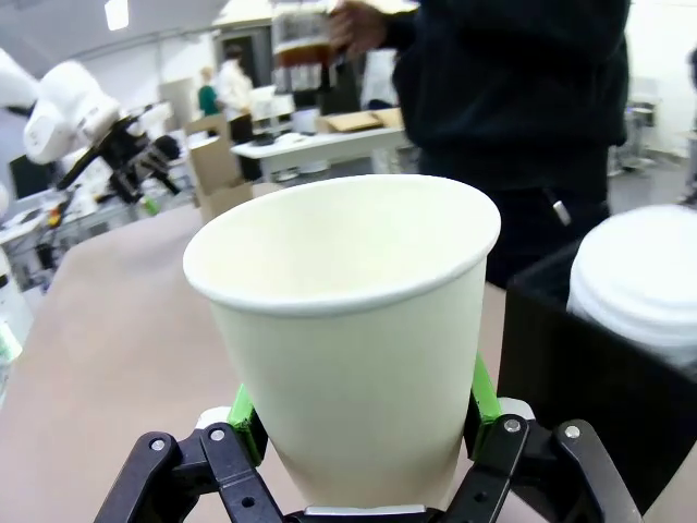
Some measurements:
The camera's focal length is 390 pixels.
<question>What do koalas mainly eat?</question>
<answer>Koalas mainly eat eucalyptus leaves.</answer>
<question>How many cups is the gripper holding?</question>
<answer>The gripper is holding one cup.</answer>
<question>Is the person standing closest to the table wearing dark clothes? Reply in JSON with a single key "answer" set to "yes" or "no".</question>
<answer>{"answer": "yes"}</answer>
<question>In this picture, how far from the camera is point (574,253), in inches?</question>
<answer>7.4 inches.</answer>
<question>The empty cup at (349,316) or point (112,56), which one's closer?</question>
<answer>The empty cup at (349,316).</answer>
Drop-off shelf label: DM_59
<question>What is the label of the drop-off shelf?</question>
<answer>The drop-off shelf's label is DM_59.</answer>
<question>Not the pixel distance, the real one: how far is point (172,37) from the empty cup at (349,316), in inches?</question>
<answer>254.9 inches.</answer>
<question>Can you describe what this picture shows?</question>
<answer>A black gripper with green pads holds a white paper cup over a tan table in a busy lab-like room, with a person in dark clothes holding a container of dark liquid and a white robot arm behind.</answer>
